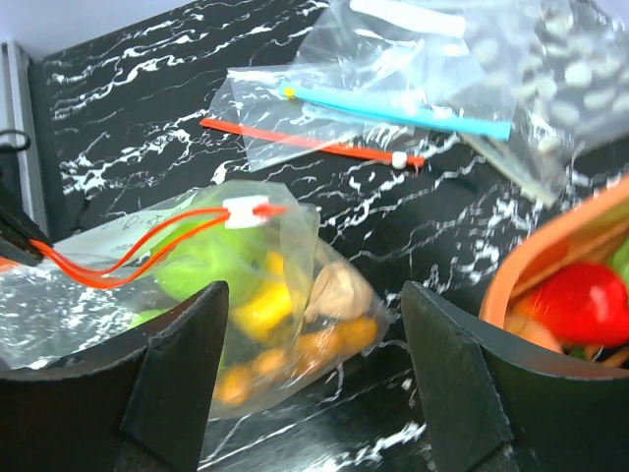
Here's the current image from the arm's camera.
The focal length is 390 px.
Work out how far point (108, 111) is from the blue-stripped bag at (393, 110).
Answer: about 0.361 meters
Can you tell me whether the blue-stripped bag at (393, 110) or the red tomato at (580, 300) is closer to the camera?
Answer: the red tomato
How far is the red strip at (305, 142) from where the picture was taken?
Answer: about 0.437 meters
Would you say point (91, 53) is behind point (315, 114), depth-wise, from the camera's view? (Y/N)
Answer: Y
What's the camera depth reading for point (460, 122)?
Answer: about 0.373 meters
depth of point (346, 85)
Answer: about 0.446 meters
